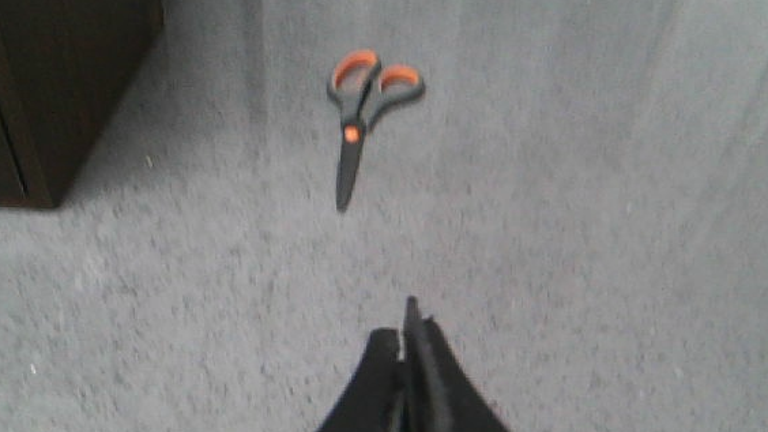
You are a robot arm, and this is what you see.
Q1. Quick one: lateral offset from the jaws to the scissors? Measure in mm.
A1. 31 mm to the left.

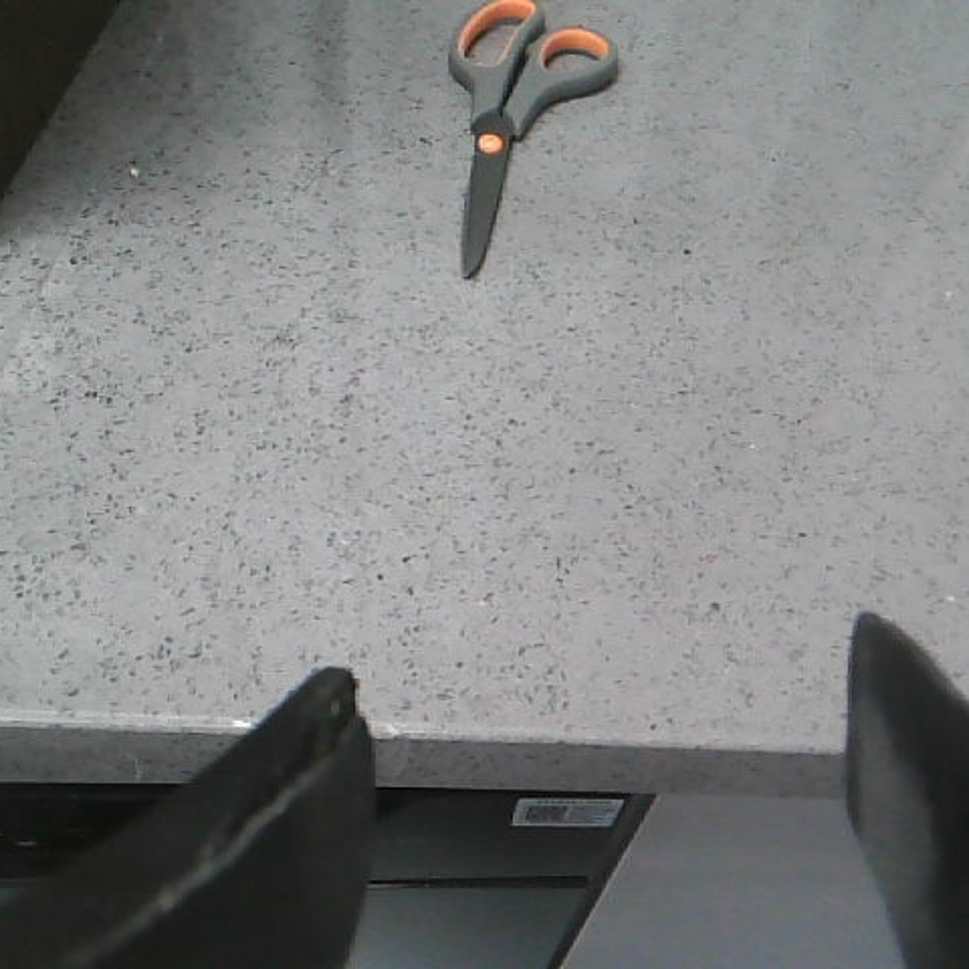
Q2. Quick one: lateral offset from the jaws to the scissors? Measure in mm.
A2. 44 mm to the left.

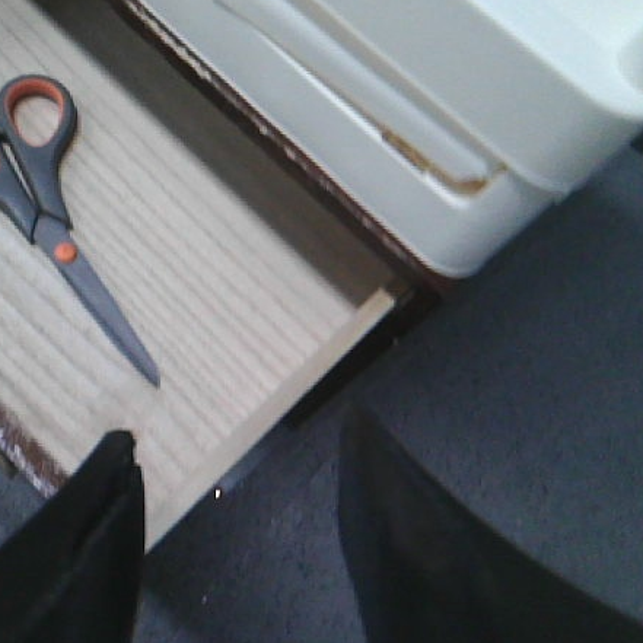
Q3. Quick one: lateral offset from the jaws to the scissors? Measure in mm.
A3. 105 mm to the left.

